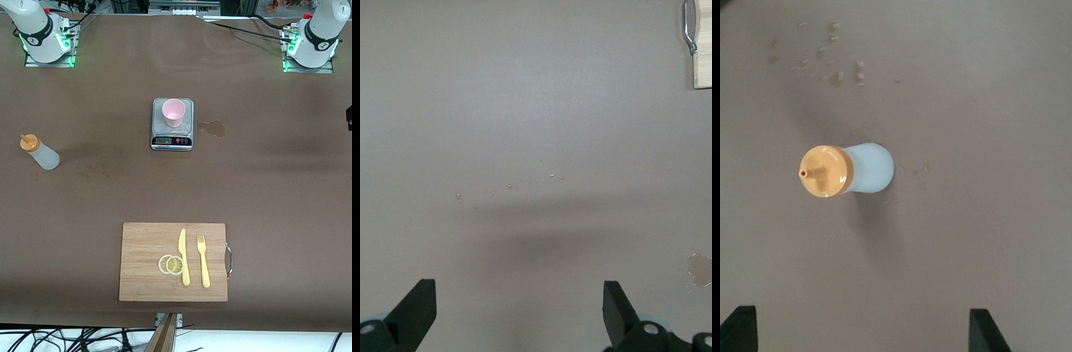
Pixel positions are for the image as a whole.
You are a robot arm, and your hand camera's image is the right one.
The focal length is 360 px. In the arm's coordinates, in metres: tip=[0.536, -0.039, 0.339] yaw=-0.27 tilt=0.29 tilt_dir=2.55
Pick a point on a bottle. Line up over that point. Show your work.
Bottle: pixel (846, 169)
Going straight down, the gripper lands at: (948, 220)
Offset right in the picture ≈ -0.083 m
Offset up in the picture ≈ 0.070 m
Picture right, in the arm's axes = (cos(yaw), sin(yaw)) = (cos(-0.27), sin(-0.27)) = (0.964, -0.267)
Picture up, in the arm's axes = (-sin(yaw), cos(yaw)) = (0.267, 0.964)
Move = offset right × picture right + offset up × picture up = -0.083 × (0.964, -0.267) + 0.070 × (0.267, 0.964) = (-0.061, 0.090) m
New position = tip + move = (0.536, -0.039) + (-0.061, 0.090) = (0.475, 0.051) m
Distance to move = √((-0.061)² + 0.090²) = 0.109 m
Lined up already (within 0.02 m)? 0.109 ≥ 0.02, so no
